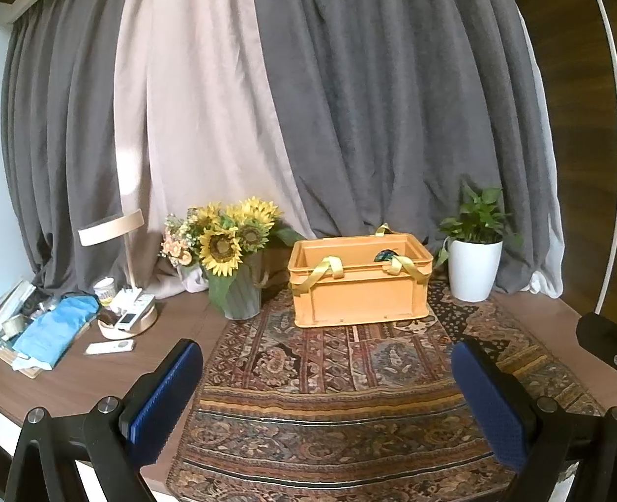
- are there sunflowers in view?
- Yes, there's a bunch of sunflowers in a vase.
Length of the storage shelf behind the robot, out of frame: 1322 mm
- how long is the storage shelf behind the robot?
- 1322 mm
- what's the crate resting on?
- a patterned rug on a wooden tabletop
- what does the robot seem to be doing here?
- probably handling the crate by its ribbon handles
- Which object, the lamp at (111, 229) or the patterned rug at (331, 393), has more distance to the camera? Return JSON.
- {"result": "lamp"}
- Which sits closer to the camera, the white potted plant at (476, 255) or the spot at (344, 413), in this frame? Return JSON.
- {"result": "spot at (344, 413)"}
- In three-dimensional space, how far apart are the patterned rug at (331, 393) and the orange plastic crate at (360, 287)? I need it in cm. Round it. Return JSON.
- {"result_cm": 23}
